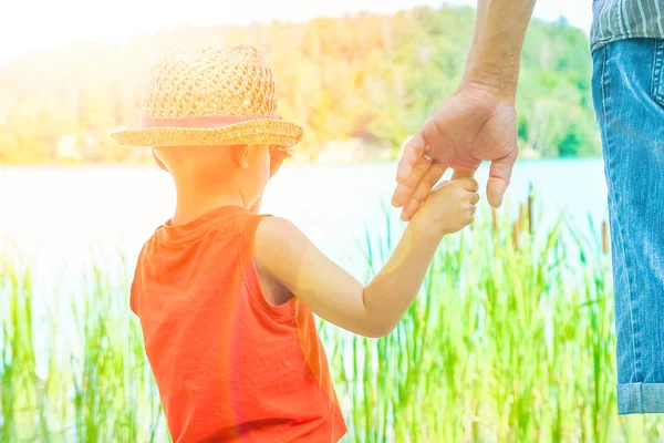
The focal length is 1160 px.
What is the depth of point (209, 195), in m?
1.50
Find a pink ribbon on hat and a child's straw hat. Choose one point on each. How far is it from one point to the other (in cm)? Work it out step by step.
Pink ribbon on hat: at (201, 121), depth: about 151.0 cm
Child's straw hat: at (210, 102), depth: about 151.4 cm
Offset in the image plane: about 2.7 cm
Depth offset = 151.4 - 151.0 = 0.4 cm
Straight-line distance = sqrt(offset in the image plane^2 + depth offset^2) = sqrt(2.7^2 + 0.4^2) = 2.7 cm
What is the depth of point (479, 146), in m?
1.42
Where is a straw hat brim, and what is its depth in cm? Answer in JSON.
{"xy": [215, 134], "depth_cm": 146.9}
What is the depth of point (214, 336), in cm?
143.4
